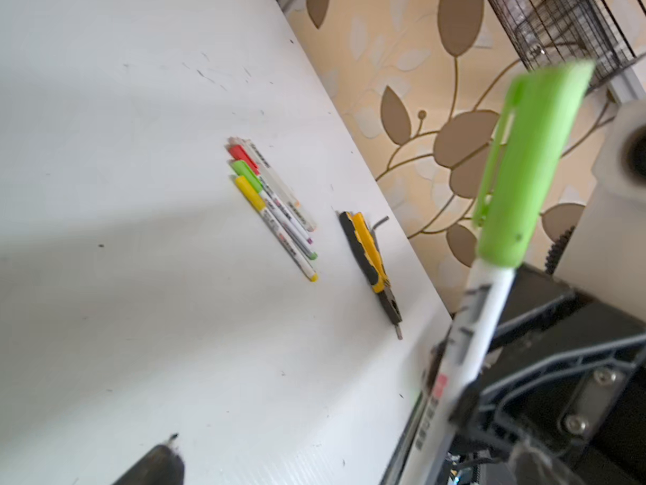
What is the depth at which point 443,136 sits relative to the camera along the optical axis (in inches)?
27.20

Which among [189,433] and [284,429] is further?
[284,429]

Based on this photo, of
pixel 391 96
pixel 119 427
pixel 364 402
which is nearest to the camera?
pixel 119 427

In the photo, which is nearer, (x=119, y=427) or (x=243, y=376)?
(x=119, y=427)

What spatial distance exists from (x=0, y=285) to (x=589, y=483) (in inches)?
12.49

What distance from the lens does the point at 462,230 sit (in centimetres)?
70.7

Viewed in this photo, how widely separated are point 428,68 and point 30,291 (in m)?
0.683

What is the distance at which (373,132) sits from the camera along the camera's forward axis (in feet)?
2.511

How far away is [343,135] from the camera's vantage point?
0.691 m

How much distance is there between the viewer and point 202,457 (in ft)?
0.843

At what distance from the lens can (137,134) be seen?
0.349 metres

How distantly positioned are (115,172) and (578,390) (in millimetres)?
346

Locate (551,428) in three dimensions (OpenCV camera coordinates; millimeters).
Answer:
(88, 67, 125)

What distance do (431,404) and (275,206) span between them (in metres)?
0.354

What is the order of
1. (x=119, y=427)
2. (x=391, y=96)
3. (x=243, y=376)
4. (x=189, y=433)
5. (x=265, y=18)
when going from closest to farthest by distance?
1. (x=119, y=427)
2. (x=189, y=433)
3. (x=243, y=376)
4. (x=265, y=18)
5. (x=391, y=96)

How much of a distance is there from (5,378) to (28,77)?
0.218m

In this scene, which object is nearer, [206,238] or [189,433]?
[189,433]

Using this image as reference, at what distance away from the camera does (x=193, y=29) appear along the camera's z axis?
49.0 centimetres

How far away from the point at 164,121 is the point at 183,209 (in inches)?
3.82

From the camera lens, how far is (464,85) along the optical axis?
65.6 cm

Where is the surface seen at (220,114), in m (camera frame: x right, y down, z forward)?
(-0.122, -0.145, 0.453)

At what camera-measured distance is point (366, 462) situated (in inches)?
14.27

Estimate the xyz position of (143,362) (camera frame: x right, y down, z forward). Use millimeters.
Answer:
(-127, 81, 259)
